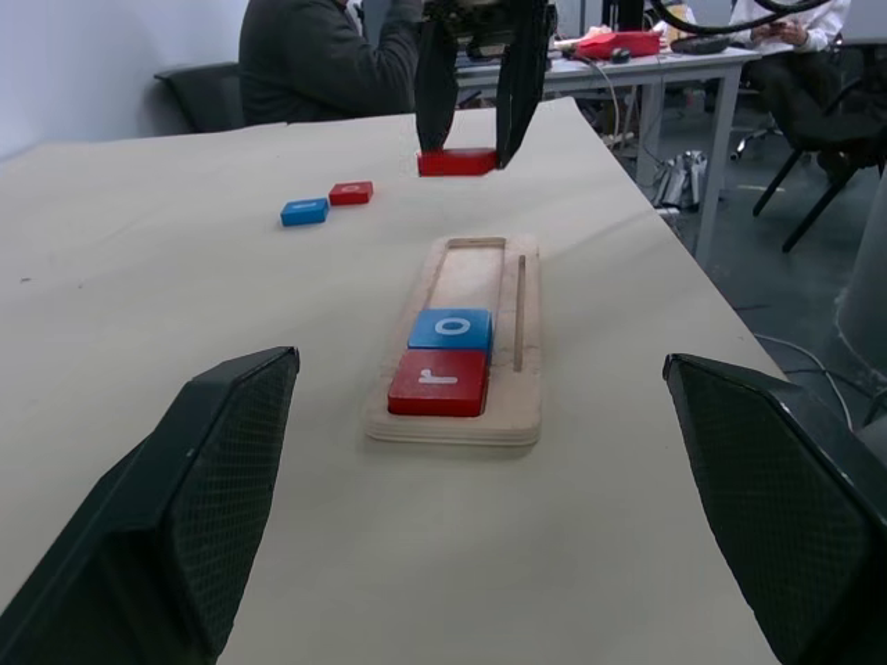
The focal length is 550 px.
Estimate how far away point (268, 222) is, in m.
0.394
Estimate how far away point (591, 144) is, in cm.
48.8
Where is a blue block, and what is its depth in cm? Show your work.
Location: (304, 211)
Edges: (280, 215), (328, 209)
Size in pixels = √((328 - 280)² + (215 - 209)²) = 48 px
True size ≈ 3.4 cm
Distance = focal length · true size / size in pixels = 550 · 3.4 / 48 = 39.0 cm
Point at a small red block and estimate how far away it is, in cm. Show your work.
Location: (351, 191)
Edges: (328, 195), (371, 191)
Size in pixels = √((371 - 328)² + (195 - 191)²) = 43 px
True size ≈ 3.2 cm
Distance = focal length · true size / size in pixels = 550 · 3.2 / 43 = 40.9 cm
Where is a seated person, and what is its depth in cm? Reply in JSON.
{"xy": [326, 58], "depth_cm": 88.8}
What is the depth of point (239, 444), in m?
0.073
